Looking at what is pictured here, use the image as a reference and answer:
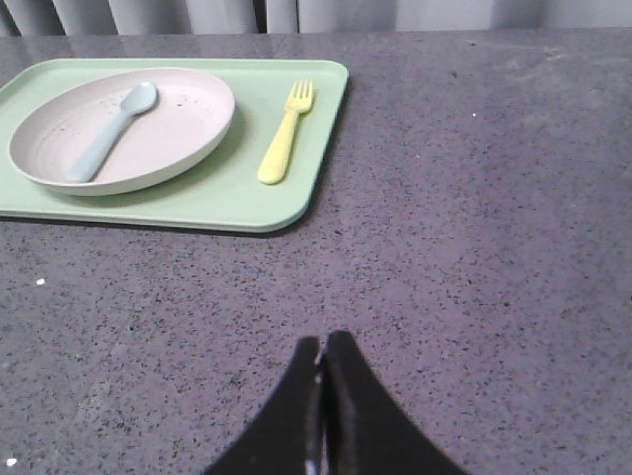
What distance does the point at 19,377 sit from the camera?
0.32 m

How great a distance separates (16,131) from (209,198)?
0.20 meters

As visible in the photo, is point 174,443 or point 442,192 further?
point 442,192

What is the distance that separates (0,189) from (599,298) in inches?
18.36

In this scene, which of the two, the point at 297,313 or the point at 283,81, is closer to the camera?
the point at 297,313

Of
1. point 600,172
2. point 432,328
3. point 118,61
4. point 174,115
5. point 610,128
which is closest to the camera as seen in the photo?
point 432,328

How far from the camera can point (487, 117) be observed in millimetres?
478

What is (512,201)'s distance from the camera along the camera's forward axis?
0.39 meters

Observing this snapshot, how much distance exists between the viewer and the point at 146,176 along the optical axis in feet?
1.36

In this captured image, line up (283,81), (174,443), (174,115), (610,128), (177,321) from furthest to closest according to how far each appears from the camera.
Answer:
(283,81), (174,115), (610,128), (177,321), (174,443)

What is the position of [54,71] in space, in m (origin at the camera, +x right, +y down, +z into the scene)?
(-0.305, -0.193, 0.627)

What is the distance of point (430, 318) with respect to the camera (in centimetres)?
32.3

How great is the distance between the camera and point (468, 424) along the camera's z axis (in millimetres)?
273

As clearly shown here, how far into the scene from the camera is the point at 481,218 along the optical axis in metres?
0.38

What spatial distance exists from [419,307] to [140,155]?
0.29 metres

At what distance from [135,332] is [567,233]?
29.3 cm

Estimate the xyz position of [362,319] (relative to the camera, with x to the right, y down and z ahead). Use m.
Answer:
(0.029, 0.050, 0.327)

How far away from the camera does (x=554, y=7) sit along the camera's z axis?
594mm

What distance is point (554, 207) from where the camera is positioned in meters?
0.38

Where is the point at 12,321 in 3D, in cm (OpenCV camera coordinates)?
(-19.8, 5.5, 35.4)

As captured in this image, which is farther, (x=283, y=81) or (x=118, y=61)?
(x=118, y=61)

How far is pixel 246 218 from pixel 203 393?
0.469ft

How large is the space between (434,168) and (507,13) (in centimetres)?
29.1
